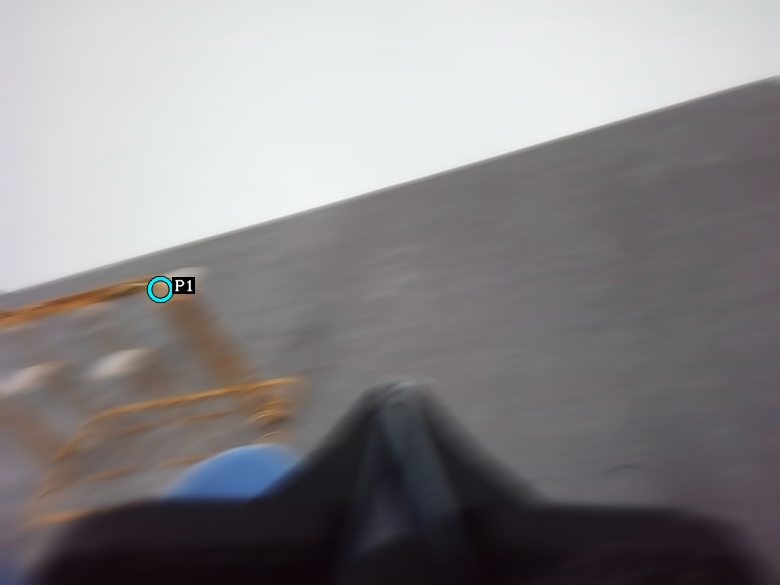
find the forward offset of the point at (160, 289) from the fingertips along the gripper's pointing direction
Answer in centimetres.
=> 23.5 cm.
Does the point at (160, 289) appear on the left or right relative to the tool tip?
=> Left.
